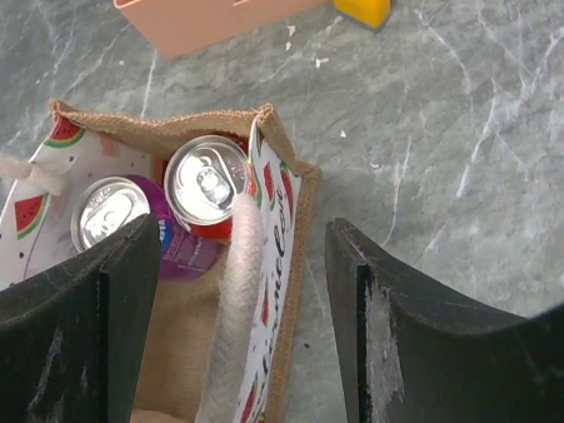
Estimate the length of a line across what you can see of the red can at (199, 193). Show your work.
Real size ≈ 5.9 cm
Opposite edges: (189, 231), (217, 136)
Size in the image = √((217 - 189)² + (231 - 136)²) = 99 px
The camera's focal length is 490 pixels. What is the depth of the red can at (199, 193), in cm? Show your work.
Depth = focal length × real size / size in the image = 490 × 5.9 / 99 = 29.2 cm
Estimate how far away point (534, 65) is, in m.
0.369
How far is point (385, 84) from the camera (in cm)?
39.5
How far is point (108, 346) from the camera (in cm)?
10.1
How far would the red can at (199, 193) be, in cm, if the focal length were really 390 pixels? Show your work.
Depth = focal length × real size / size in the image = 390 × 5.9 / 99 = 23.2 cm
